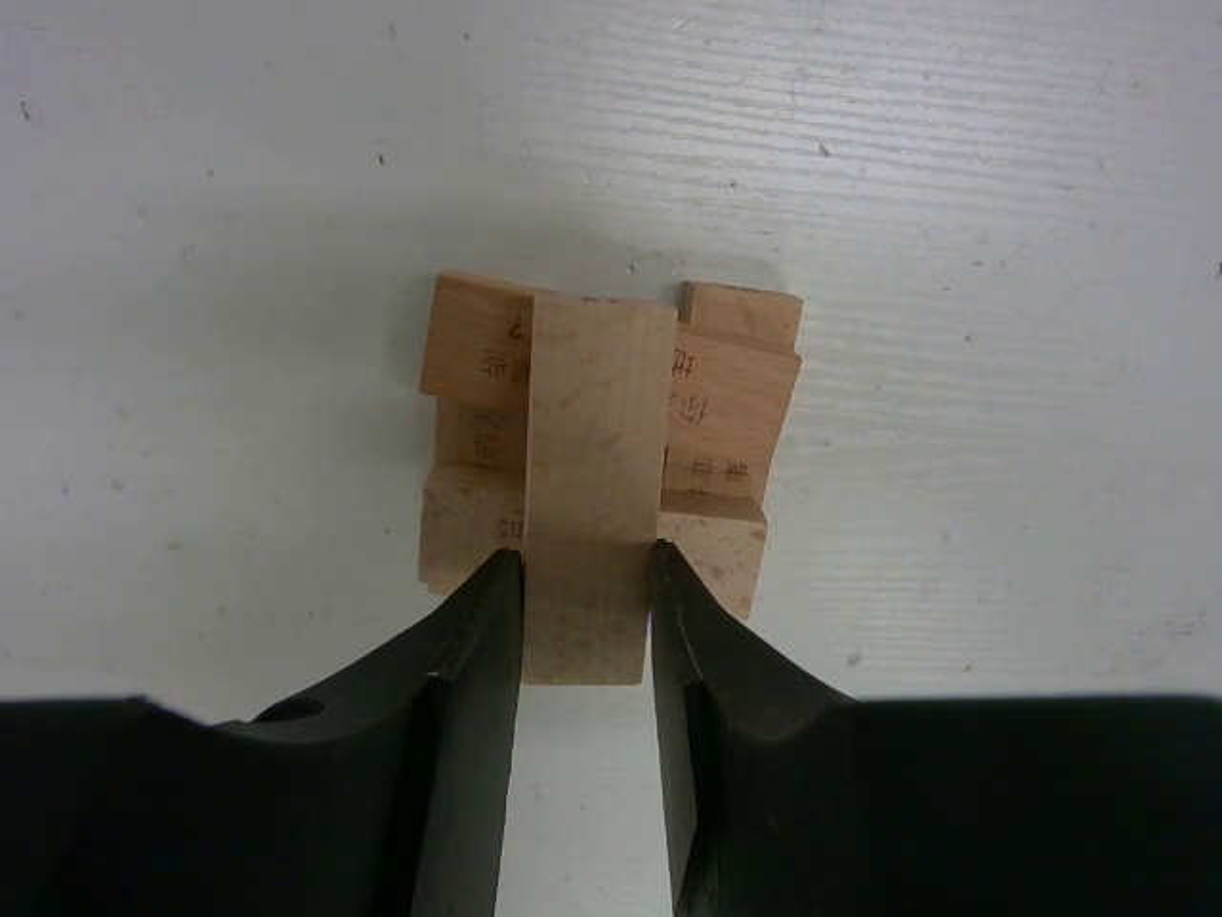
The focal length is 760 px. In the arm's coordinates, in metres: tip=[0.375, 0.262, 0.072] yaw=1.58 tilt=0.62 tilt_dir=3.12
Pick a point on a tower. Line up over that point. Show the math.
Tower: at (736, 409)
Going straight down, the gripper lands at: (588, 561)
Error right in the image ≈ 0.030 m
Error up in the image ≈ 0.028 m
Image right, in the arm's axes = (cos(yaw), sin(yaw)) = (cos(1.58), sin(1.58)) = (-0.009, 1.000)
Image up, in the arm's axes = (-sin(yaw), cos(yaw)) = (-1.000, -0.009)
Move = error right × image right + error up × image up = 0.030 × (-0.009, 1.000) + 0.028 × (-1.000, -0.009) = (-0.028, 0.030) m
Target = tip + move = (0.375, 0.262) + (-0.028, 0.030) = (0.347, 0.292) m
Distance to move = √((-0.028)² + 0.030²) = 0.041 m
Lined up to begin with (within 0.02 m)? 0.041 ≥ 0.02, so no
